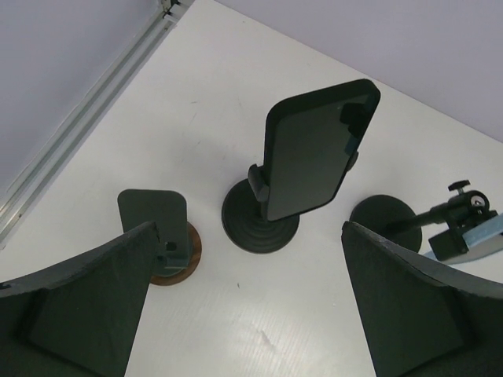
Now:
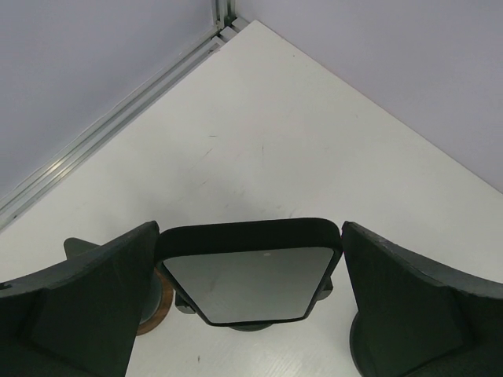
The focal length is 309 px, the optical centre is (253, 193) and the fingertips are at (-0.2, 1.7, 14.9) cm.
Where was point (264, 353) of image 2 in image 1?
[289, 266]
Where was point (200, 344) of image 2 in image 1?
[237, 272]
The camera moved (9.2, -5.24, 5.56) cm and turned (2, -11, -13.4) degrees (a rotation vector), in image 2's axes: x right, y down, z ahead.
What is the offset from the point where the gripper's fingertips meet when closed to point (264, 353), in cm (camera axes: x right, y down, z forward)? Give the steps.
Same point in image 1: (289, 266)
Lens distortion: small
Corrected for the turn = (289, 266) rotated by (-2, 11, 13.4) degrees = (331, 294)
Parallax in x = 331 − 264 = 67 px
Pixels from centre = 331 − 253 = 78 px
Depth = (focal length × move right − pixels from centre × move ahead) ÷ parallax = (309 × 9.2 − 78 × 5.56) ÷ 67 = (2842.8 − 433.68) ÷ 67 = 2409.12 ÷ 67 = 36.0 cm
Right of the camera ≈ 1.3 cm
Down from the camera ≈ 18.8 cm
From the fingertips = (right, down, depth) − fingertips = (1.3, 18.8, 36.0) − (-0.2, 1.7, 14.9) = (1.5, 17.1, 21.1) cm
If I closed now, would that point be between the fingertips? no
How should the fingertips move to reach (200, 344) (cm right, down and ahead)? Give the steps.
Same point in image 1: (237, 272)
Lens distortion: small
Corrected for the turn = (237, 272) rotated by (-2, 11, 13.4) degrees = (277, 285)
Parallax in x = 277 − 200 = 77 px
Pixels from centre = 277 − 253 = 24 px
Depth = (focal length × move right − pixels from centre × move ahead) ÷ parallax = (309 × 9.2 − 24 × 5.56) ÷ 77 = (2842.8 − 133.44) ÷ 77 = 2709.36 ÷ 77 = 35.2 cm
Right of the camera = (x − centre x) × depth ÷ focal length = (200 − 253) × 35.2 ÷ 309 = -6.0 cm
Down from the camera = (y − centre y) × depth ÷ focal length = (344 − 193) × 35.2 ÷ 309 = 17.2 cm
From the fingertips = (right, down, depth) − fingertips = (-6.0, 17.2, 35.2) − (-0.2, 1.7, 14.9) = (-5.8, 15.5, 20.3) cm
If I closed now, would that point be between the fingertips? no
